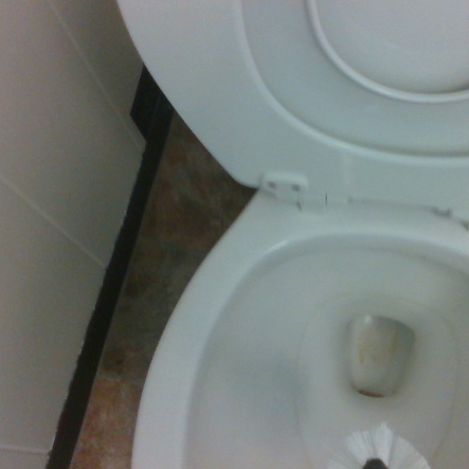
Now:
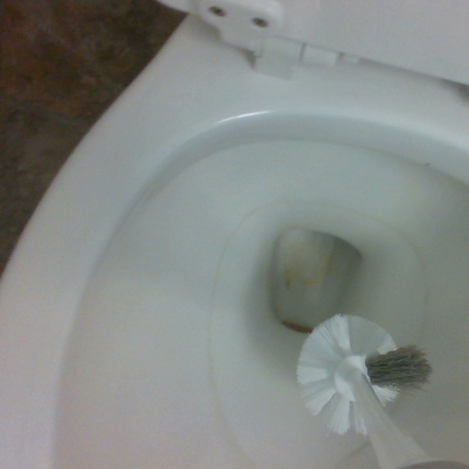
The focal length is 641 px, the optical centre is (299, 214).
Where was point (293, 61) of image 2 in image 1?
[322, 204]
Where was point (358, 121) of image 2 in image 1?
[369, 235]
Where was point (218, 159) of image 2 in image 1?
[290, 267]
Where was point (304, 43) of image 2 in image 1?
[326, 195]
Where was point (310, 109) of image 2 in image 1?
[338, 231]
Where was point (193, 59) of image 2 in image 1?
[266, 209]
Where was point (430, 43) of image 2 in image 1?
[394, 187]
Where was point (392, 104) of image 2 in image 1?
[389, 222]
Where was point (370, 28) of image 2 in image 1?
[357, 183]
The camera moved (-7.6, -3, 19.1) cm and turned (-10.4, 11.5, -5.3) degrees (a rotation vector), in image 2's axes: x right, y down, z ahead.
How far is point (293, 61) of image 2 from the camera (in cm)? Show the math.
In image 1: (322, 204)
Lens distortion: small
Corrected for the turn = (322, 204) rotated by (10.4, -11.5, 5.3) degrees = (198, 81)
Parallax in x = 198 - 293 = -95 px
Pixels from centre = 198 - 299 = -101 px
Depth = (focal length * move right - pixels from centre * move ahead) / parallax = (641 * (-7.6) - (-101) * 19.1) / (-95) = (-4871.6 - (-1929.1)) / (-95) = -2942.5 / (-95) = 31.0 cm
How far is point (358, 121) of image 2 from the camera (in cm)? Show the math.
In image 1: (369, 235)
Lens distortion: small
Corrected for the turn = (369, 235) rotated by (10.4, -11.5, 5.3) degrees = (243, 118)
Parallax in x = 243 - 358 = -115 px
Pixels from centre = 243 - 299 = -56 px
Depth = (focal length * move right - pixels from centre * move ahead) / parallax = (641 * (-7.6) - (-56) * 19.1) / (-115) = (-4871.6 - (-1069.6)) / (-115) = -3802 / (-115) = 33.1 cm
